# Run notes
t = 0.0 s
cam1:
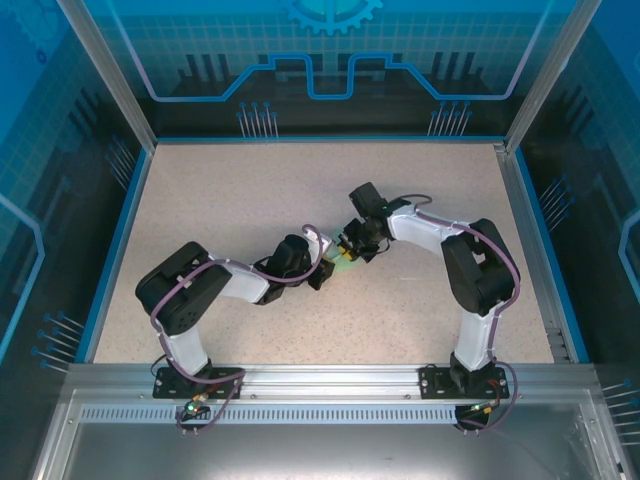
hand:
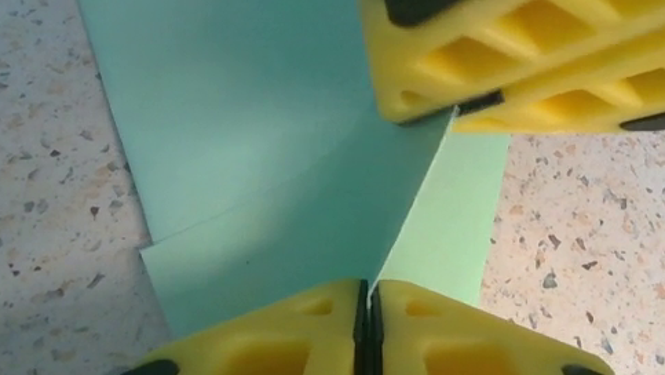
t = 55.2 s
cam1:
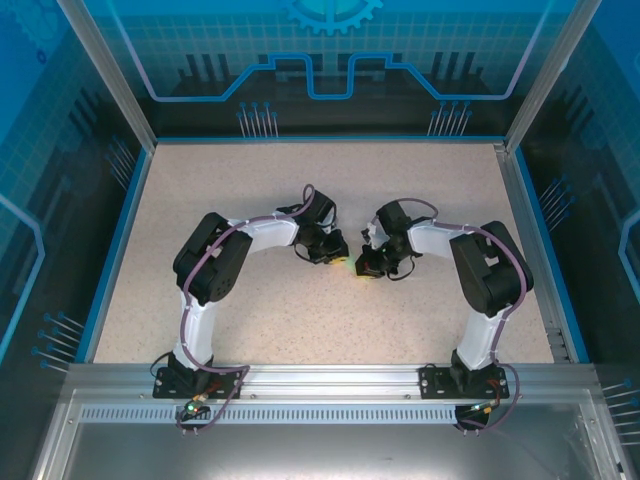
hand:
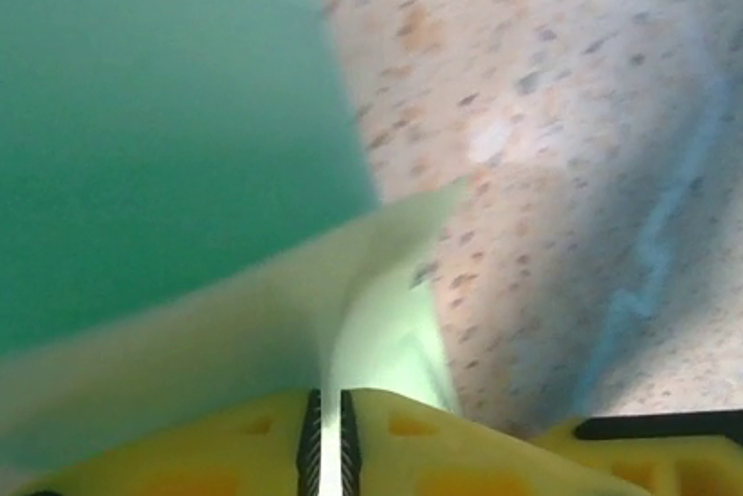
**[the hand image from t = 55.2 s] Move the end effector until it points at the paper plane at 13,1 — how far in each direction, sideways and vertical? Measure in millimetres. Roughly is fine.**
left: 25 millimeters, then up: 59 millimeters

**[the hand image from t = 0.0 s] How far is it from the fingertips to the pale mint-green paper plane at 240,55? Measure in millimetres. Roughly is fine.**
~70 millimeters

